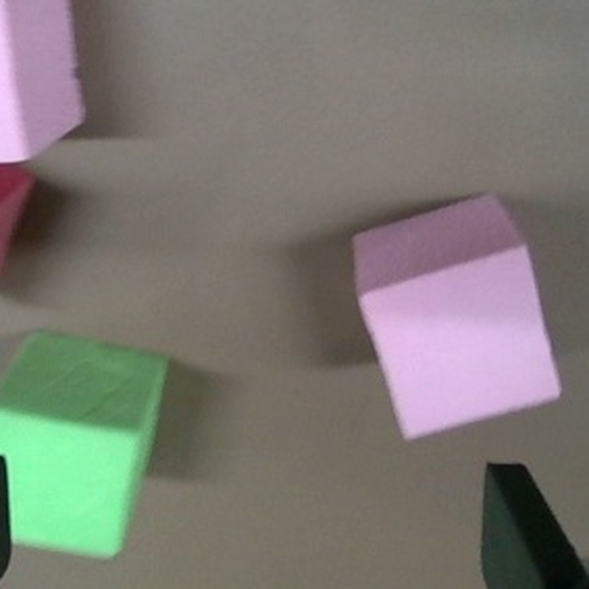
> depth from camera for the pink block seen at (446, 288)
27.7 centimeters
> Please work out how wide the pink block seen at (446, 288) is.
5.8 centimeters
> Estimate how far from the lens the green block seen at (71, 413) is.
31.0 centimeters
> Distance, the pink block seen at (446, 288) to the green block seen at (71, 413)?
15.1 centimeters
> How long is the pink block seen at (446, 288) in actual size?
8.1 centimeters
